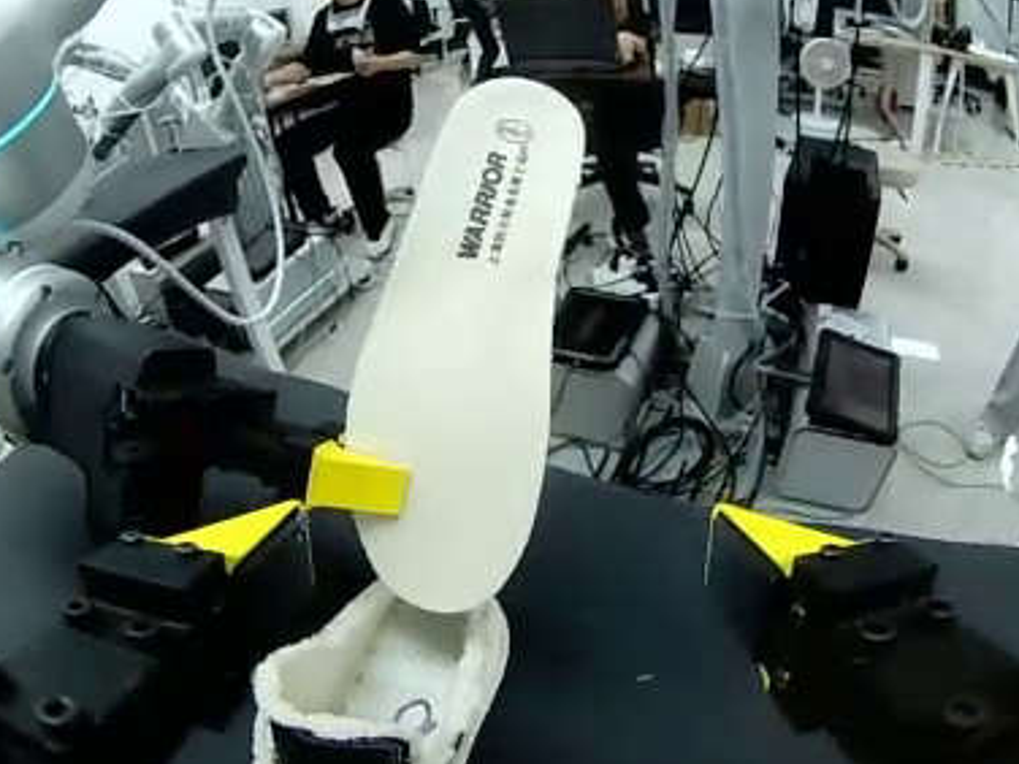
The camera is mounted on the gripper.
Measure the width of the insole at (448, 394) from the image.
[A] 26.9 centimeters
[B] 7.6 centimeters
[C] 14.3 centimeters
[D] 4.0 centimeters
[B] 7.6 centimeters
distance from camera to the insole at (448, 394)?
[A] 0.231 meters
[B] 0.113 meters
[A] 0.231 meters
